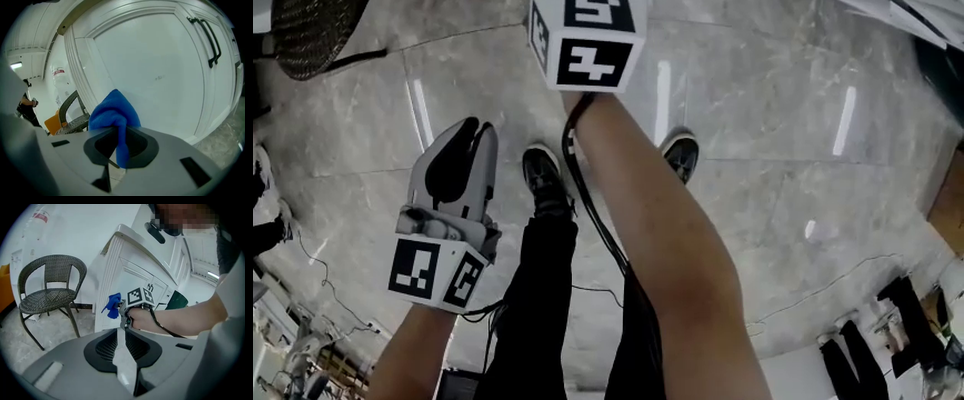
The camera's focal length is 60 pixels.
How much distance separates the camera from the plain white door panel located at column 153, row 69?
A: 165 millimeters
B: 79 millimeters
B
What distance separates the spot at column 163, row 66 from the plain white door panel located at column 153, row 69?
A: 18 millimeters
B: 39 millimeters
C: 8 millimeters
A
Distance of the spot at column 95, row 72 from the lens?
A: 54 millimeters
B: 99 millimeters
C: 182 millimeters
B
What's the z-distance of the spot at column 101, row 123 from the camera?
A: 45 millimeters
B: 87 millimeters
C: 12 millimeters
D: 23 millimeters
B
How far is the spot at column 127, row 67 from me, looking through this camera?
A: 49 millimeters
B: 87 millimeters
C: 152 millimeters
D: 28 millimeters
B
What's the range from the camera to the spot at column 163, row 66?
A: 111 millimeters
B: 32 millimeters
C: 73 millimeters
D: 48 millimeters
C
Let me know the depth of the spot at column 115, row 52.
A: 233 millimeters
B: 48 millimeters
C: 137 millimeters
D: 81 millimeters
D
